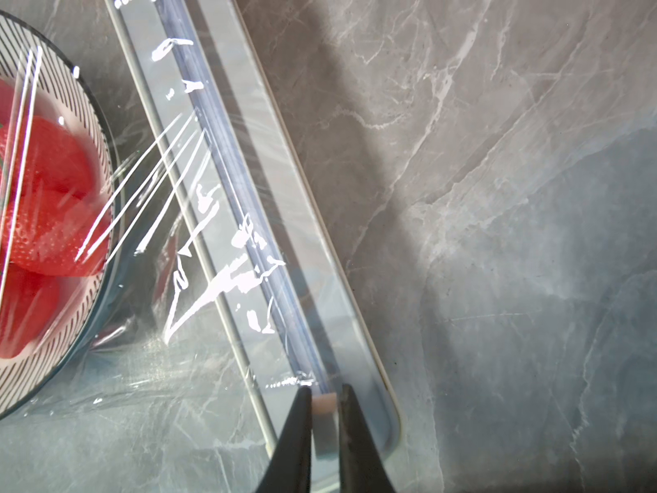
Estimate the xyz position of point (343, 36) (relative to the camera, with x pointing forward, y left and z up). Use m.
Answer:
(0.172, -0.010, 0.124)

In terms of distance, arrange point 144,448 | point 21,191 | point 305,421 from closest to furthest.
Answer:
1. point 305,421
2. point 21,191
3. point 144,448

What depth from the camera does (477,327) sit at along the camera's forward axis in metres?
0.168

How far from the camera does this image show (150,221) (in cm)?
16.8

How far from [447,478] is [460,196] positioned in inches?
6.12

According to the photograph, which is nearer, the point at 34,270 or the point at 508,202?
the point at 34,270

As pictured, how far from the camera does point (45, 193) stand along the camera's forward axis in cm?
13.1

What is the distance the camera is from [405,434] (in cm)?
16.6

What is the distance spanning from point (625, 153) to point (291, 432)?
0.236m

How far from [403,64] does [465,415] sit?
0.202 metres

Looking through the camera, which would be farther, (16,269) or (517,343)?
(517,343)

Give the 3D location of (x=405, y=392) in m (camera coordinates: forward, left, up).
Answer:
(0.167, -0.046, -0.081)

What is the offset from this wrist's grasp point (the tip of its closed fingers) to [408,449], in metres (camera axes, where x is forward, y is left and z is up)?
(0.070, -0.048, -0.063)

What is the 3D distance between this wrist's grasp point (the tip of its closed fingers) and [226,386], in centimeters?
9.8

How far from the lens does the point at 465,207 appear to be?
17.0cm

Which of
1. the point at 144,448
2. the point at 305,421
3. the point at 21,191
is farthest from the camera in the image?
the point at 144,448

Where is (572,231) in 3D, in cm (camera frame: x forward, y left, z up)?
(16.9, -14.8, 0.9)

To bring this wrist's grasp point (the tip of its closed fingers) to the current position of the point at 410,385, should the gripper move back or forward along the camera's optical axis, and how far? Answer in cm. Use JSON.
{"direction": "forward", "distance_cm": 7.1}

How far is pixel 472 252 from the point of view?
0.169m

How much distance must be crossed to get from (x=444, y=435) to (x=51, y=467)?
0.236 meters

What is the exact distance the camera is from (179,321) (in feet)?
0.549

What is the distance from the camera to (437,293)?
16.8cm

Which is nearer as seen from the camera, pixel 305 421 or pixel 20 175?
pixel 305 421

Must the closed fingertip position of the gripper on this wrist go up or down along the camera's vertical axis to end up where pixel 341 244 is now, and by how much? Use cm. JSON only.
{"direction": "up", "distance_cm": 5.0}

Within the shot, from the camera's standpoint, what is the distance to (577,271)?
0.554 feet

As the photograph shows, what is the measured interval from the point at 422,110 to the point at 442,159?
31 millimetres

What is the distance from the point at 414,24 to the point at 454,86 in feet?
0.147
